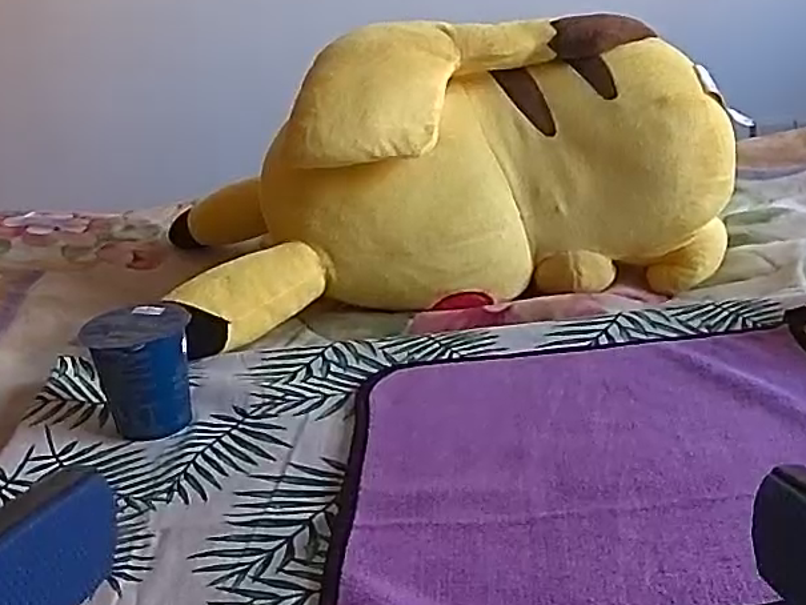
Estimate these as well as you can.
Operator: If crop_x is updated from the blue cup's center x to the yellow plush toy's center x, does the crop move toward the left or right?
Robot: right
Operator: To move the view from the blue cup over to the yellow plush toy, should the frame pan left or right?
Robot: right
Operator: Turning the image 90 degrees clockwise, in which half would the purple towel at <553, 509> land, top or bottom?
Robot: bottom
